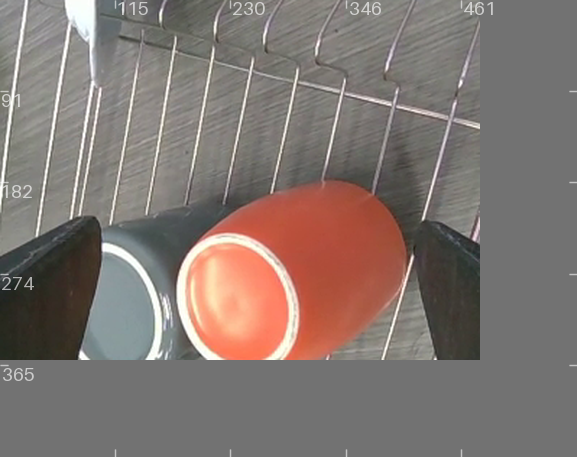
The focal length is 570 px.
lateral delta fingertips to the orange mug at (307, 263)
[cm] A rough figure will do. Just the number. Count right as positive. +2
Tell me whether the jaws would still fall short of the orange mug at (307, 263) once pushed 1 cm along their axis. yep
